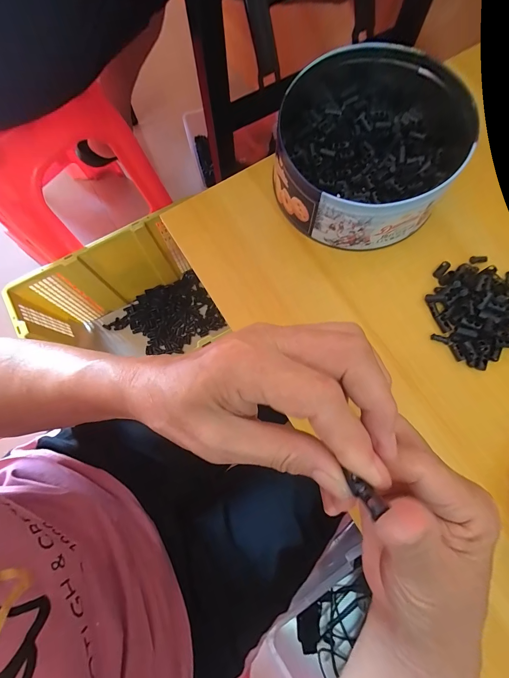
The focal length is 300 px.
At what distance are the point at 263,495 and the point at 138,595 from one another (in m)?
0.166

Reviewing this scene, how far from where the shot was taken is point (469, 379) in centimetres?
29.0

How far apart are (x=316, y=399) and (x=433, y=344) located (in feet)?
0.788

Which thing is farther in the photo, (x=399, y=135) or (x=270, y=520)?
(x=270, y=520)

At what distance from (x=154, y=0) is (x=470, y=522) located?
705 millimetres

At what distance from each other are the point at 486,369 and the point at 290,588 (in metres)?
0.348

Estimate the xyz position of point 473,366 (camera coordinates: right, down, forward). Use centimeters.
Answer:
(21.5, 2.7, 29.2)

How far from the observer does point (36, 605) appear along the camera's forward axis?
6.76 inches

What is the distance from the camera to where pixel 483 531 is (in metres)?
0.140

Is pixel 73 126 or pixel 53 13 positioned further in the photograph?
pixel 73 126

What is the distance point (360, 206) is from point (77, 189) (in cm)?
101.5

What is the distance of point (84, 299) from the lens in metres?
0.758

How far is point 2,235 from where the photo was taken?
1139mm

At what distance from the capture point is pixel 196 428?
5.61 inches

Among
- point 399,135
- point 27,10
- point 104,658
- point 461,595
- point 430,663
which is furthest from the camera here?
point 27,10

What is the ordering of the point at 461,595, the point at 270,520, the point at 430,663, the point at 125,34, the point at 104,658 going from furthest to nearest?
1. the point at 125,34
2. the point at 270,520
3. the point at 104,658
4. the point at 430,663
5. the point at 461,595

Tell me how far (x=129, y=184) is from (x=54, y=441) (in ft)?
3.087

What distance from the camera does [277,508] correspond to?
377 mm

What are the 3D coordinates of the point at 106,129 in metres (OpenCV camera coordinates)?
(-0.279, -0.394, 0.558)

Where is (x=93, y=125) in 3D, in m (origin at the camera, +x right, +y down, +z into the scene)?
(-0.292, -0.387, 0.538)

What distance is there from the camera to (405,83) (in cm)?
35.7

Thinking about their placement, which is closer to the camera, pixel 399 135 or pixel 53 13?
pixel 399 135

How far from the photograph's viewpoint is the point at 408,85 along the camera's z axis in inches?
14.05
